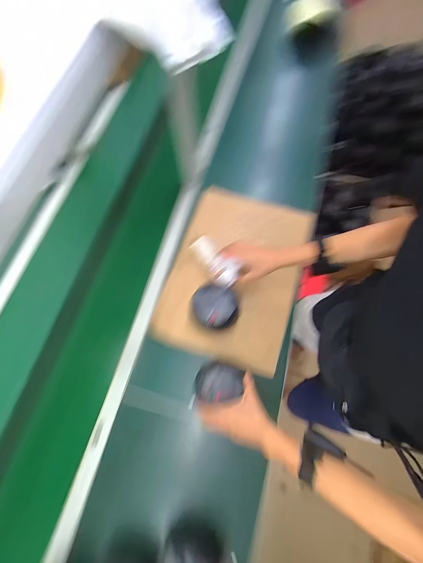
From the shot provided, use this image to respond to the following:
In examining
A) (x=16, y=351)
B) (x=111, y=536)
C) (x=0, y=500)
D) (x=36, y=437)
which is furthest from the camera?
(x=16, y=351)

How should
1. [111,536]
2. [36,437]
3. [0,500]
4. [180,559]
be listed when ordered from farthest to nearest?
[36,437] → [0,500] → [111,536] → [180,559]

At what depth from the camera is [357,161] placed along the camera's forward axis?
1.34 m

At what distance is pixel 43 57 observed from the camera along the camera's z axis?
559 millimetres

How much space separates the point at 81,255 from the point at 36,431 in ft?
2.41

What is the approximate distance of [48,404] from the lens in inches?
39.66

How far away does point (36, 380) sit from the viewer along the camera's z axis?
100.5cm

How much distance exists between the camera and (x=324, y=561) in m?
1.05

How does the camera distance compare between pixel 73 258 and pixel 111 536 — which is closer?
pixel 111 536

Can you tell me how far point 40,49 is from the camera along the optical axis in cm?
54.4

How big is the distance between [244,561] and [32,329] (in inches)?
43.85

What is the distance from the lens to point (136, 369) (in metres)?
0.63

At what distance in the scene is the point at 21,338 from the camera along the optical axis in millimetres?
1053

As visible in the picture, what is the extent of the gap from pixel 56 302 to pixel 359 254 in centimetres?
122.2

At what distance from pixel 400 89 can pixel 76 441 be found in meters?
2.23

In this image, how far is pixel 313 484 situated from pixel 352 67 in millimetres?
1580

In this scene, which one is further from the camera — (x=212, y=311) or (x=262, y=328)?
(x=262, y=328)

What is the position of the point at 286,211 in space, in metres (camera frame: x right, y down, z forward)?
(0.248, -0.230, 0.787)

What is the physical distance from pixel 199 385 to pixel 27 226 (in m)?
0.98

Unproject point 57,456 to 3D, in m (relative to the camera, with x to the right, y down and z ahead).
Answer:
(-0.587, 0.670, 0.915)

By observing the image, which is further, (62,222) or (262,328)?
(62,222)

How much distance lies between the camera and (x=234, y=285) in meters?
0.67

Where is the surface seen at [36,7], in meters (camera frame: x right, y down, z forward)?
(-0.354, -0.554, 0.486)
